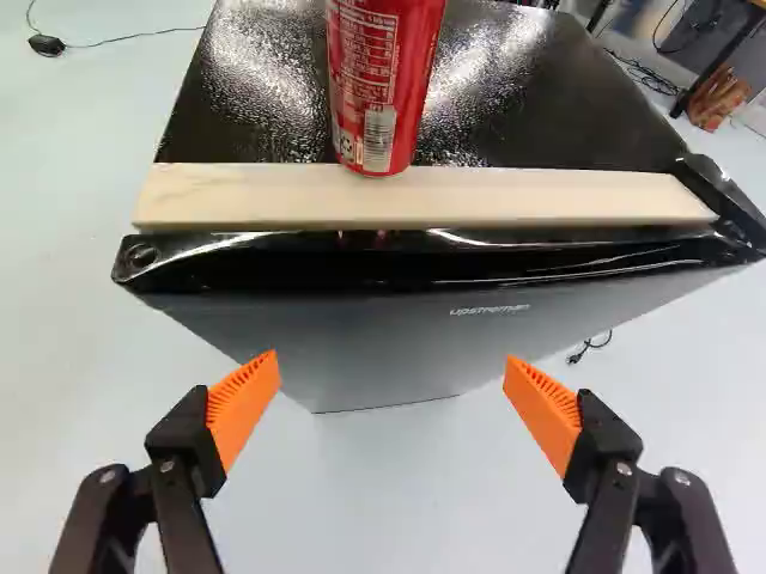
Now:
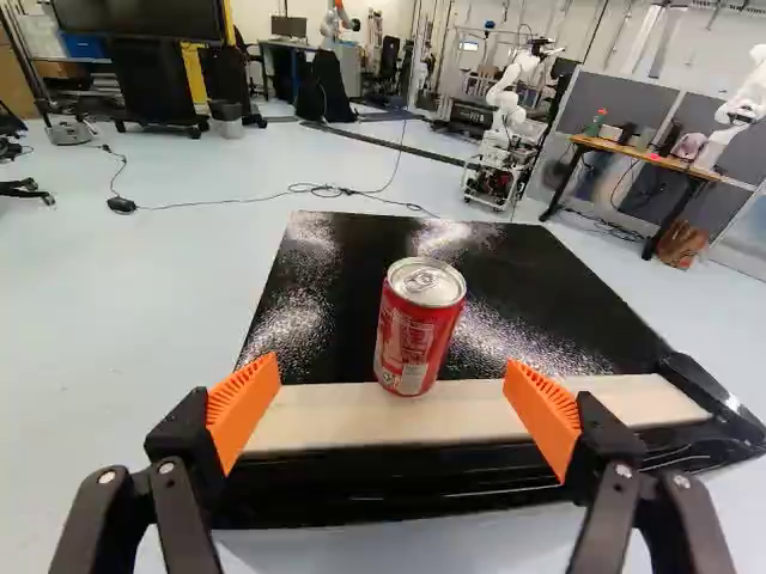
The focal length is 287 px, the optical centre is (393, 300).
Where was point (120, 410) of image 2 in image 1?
[110, 273]
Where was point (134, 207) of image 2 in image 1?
[62, 46]
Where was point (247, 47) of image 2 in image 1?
out of view
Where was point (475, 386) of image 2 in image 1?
[460, 174]
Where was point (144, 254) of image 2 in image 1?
[85, 105]
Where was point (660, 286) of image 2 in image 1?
hidden
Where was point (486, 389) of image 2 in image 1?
[473, 177]
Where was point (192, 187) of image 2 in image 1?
[122, 12]
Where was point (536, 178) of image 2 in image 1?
[569, 0]
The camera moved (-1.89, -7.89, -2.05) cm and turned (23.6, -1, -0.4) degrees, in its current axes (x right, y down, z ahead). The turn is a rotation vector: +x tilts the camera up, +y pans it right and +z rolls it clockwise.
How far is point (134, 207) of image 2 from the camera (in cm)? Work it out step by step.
In image 1: (62, 46)
Lens distortion: too large to triangulate
Depth ≈ 190.7 cm
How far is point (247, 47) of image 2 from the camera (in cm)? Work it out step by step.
In image 1: out of view, so can't triangulate
Depth ≈ 510.8 cm
